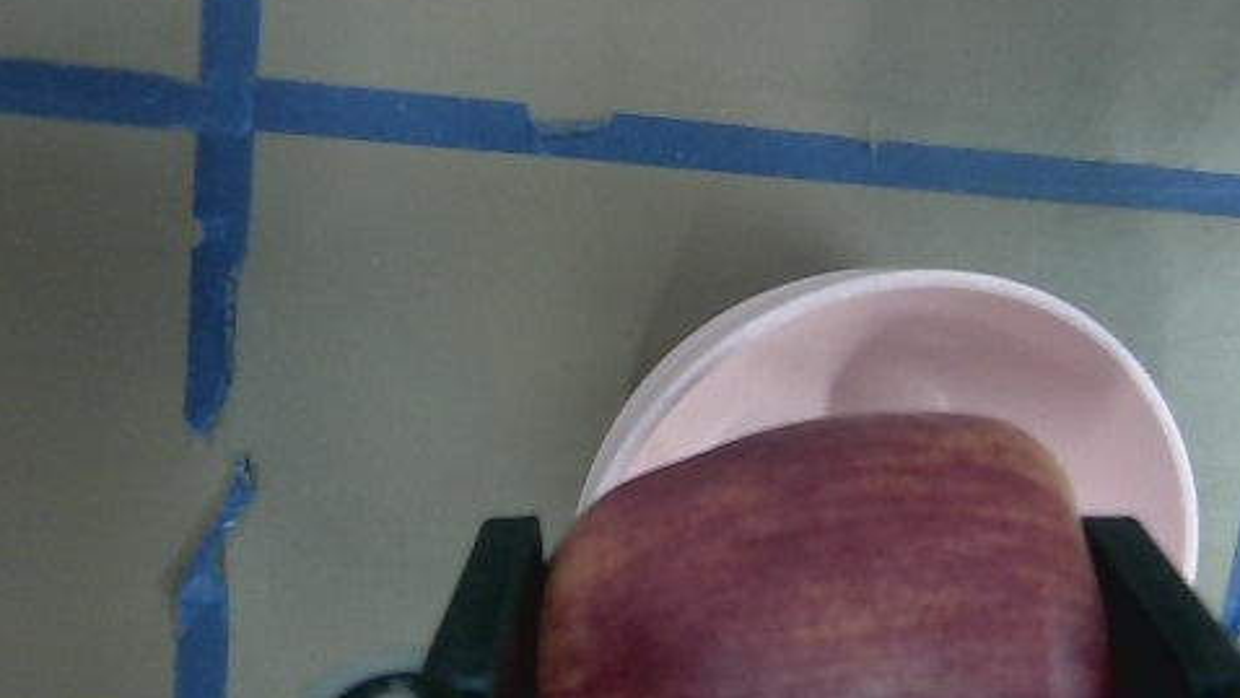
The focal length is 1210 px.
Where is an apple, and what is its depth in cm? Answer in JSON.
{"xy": [831, 694], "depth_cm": 12.6}
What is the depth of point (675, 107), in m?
0.239
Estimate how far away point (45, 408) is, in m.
0.221
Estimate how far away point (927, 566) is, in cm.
13.2
